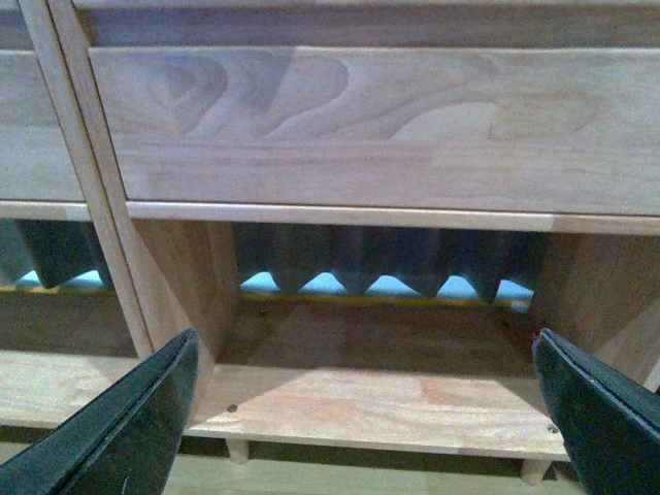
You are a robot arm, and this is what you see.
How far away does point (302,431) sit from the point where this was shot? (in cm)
Maybe 59.6 centimetres.
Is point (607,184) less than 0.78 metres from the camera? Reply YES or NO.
YES
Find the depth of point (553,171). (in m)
0.352 metres from the camera.
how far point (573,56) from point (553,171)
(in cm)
It comes to 9.2 centimetres.
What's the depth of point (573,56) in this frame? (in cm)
The camera is 30.2 centimetres from point (573,56).
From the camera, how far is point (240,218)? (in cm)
Maybe 40.4 centimetres.
